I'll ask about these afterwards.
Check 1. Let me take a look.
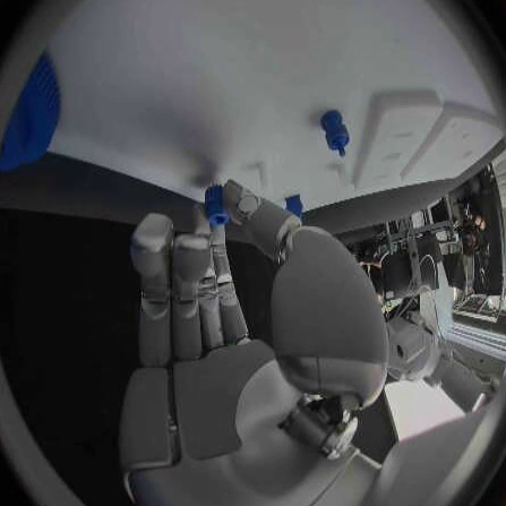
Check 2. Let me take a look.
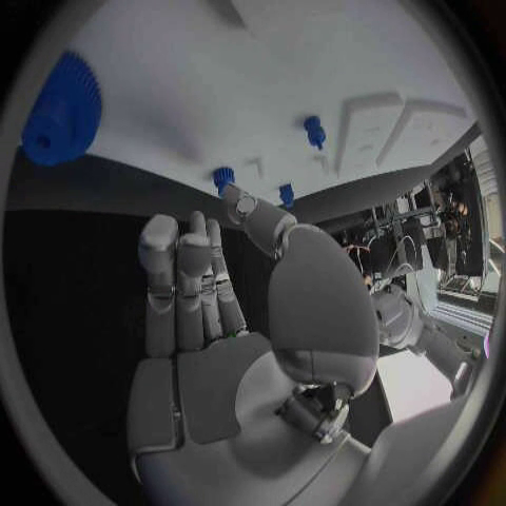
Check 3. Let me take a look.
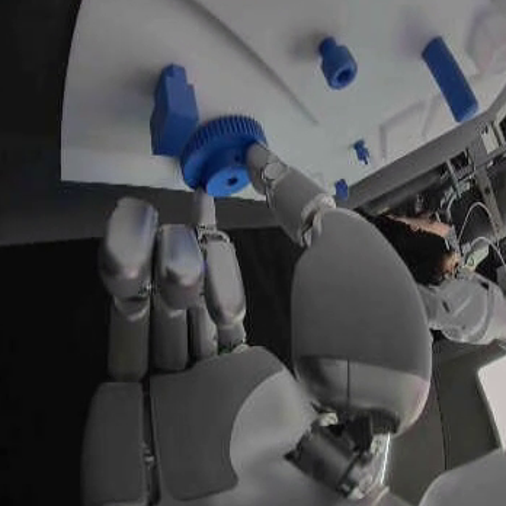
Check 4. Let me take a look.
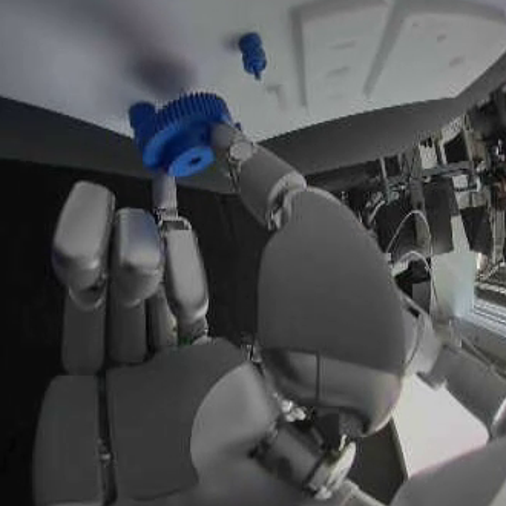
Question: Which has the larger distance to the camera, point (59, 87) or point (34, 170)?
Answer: Point (34, 170).

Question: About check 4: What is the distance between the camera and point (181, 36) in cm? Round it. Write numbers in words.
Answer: Eight centimetres.

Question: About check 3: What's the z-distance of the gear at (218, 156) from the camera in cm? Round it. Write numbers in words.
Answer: Eleven centimetres.

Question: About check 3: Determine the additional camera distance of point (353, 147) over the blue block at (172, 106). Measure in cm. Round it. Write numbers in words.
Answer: Thirteen centimetres.

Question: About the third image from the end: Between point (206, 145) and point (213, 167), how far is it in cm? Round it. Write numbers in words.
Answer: Three centimetres.

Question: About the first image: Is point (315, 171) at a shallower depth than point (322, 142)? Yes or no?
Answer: No.

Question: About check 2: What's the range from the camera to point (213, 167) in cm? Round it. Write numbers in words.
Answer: Thirteen centimetres.

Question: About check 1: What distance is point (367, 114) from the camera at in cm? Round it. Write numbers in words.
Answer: Six centimetres.

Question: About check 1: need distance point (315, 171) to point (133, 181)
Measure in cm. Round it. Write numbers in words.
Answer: Seventeen centimetres.

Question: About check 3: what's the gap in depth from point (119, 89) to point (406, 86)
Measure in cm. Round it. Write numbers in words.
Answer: Four centimetres.

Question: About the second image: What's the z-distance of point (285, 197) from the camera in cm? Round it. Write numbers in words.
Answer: Nineteen centimetres.

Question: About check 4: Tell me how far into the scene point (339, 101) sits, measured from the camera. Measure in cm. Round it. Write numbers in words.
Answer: Eighteen centimetres.

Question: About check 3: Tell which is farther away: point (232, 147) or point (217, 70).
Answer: Point (232, 147).

